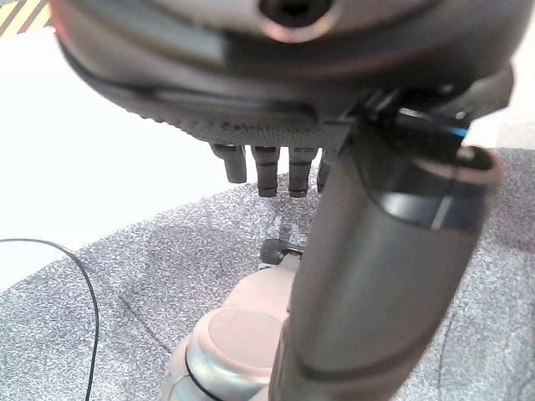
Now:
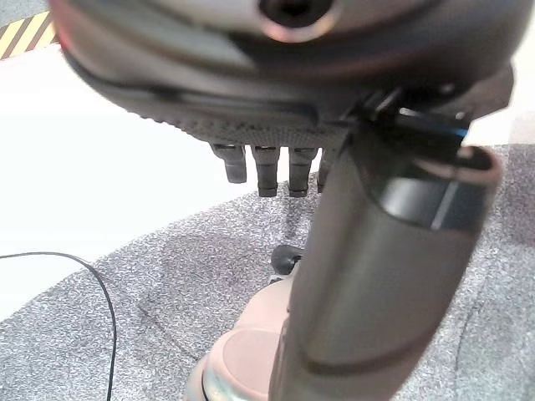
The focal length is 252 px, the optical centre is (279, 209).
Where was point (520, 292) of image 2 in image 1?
[503, 292]
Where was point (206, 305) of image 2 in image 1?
[191, 298]
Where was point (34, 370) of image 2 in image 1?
[9, 361]
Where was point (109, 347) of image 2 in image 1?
[89, 339]
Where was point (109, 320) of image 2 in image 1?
[90, 311]
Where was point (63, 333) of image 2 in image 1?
[41, 324]
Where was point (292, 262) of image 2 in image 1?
[282, 256]
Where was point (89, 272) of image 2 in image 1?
[71, 261]
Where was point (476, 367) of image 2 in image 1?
[459, 365]
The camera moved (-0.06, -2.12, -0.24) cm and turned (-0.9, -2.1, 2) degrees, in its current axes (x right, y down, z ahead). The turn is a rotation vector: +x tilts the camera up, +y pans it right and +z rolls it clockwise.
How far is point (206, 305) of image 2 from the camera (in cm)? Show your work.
Match in image 1: (191, 298)
Lens distortion: small
With the camera's turn undone = (191, 298) rotated by (0.9, 2.1, -2) degrees = (205, 295)
Disparity in y = 295 - 305 = -10 px
Pixels from centre = 295 - 209 = 86 px
Depth = (focal length * move down - pixels from centre * move ahead) / disparity = (252 * (-2.12) - 86 * (-0.24)) / (-10) = (-534.24 - (-20.64)) / (-10) = -513.6 / (-10) = 51.4 cm
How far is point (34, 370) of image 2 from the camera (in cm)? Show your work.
Match in image 1: (9, 361)
Lens distortion: too large to triangulate
Depth by eye ~ 51.4 cm
